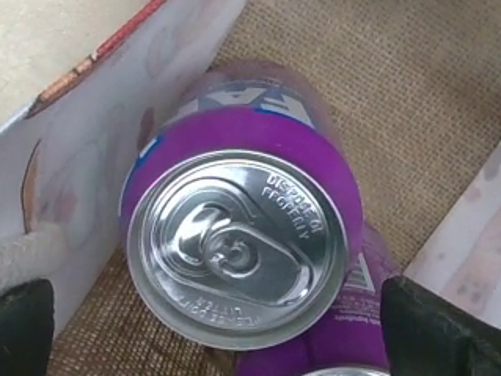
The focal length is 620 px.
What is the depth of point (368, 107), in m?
0.249
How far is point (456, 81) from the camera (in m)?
0.242
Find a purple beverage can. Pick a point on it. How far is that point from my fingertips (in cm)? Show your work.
Where the fingertips would meet: pixel (216, 288), depth ≈ 15.0 cm
Purple beverage can: pixel (244, 213), depth ≈ 14.9 cm
Forward = object depth - fingertip depth = 14.9 - 15.0 = -0.1 cm
Right of the fingertips ≈ 0.7 cm
Down from the fingertips ≈ -1.8 cm
Straight-line distance = √(forward² + right² + down²) = √((-0.1)² + 0.7² + (-1.8)²) = 1.9 cm
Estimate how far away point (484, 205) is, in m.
0.238
